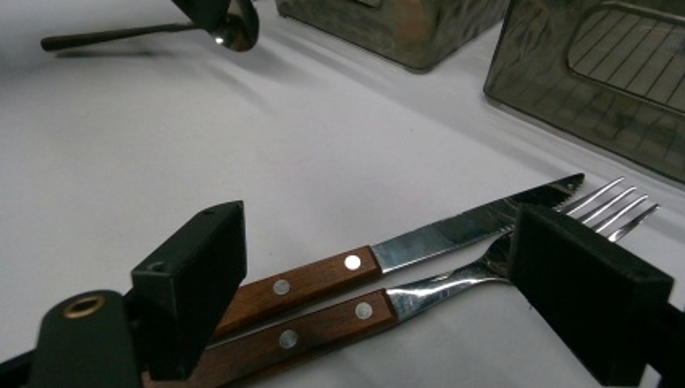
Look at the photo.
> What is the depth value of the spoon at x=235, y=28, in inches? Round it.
8 inches
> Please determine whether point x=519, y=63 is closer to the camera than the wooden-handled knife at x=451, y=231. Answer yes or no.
No
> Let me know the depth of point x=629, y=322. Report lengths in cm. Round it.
6 centimetres
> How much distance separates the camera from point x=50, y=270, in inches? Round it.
6 inches
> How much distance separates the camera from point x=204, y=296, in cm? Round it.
7 centimetres
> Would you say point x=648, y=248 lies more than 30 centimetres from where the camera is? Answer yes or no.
No
